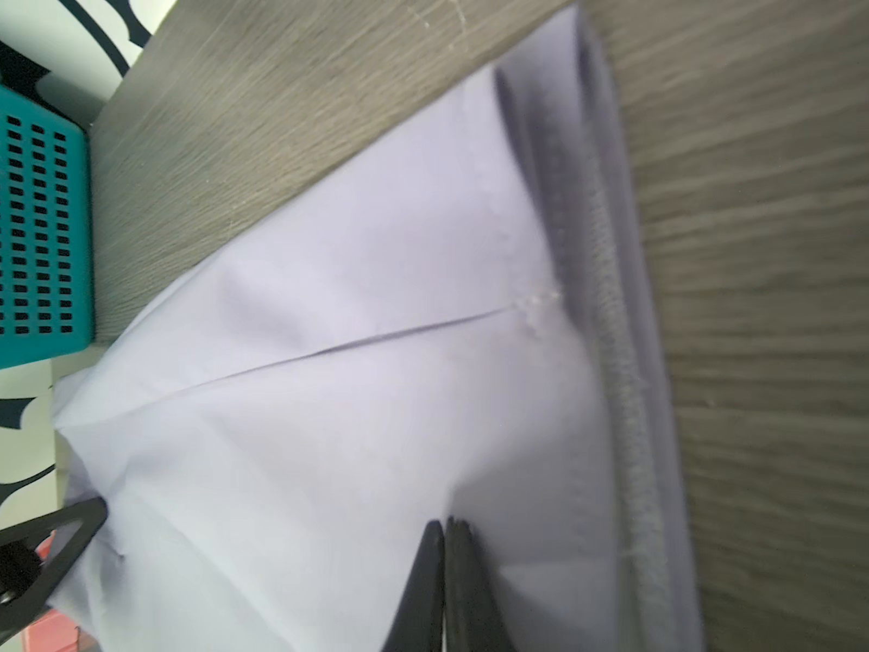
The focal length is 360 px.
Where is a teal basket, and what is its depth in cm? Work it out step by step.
Position in the image: (23, 290)
Edges: (22, 98), (22, 363)
Span in pixels = 363 - 98 = 265 px
Real span ≈ 20.8 cm
Distance = focal length × real span / span in pixels = 360 × 20.8 / 265 = 28.3 cm
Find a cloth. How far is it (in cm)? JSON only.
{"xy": [359, 381], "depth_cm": 10.4}
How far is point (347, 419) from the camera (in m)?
0.107
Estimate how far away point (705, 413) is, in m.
0.067
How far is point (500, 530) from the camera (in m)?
0.085
